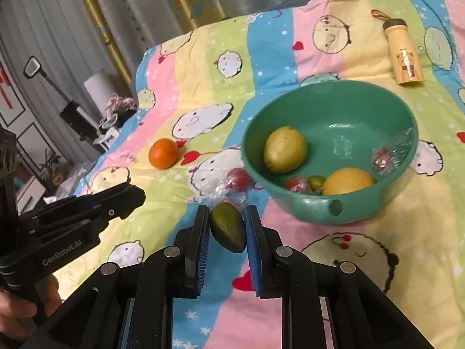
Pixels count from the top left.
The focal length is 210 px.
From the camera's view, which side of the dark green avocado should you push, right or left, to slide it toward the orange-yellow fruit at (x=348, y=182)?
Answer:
left
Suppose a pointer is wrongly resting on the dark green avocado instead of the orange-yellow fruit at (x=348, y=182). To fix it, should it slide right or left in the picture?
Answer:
right
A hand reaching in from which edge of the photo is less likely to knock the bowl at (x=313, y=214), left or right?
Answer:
left
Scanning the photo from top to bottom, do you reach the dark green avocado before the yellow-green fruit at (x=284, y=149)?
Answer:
no
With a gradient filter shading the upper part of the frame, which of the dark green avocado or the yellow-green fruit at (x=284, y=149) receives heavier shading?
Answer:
the yellow-green fruit
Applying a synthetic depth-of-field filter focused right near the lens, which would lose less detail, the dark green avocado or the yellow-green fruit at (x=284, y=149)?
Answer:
the dark green avocado
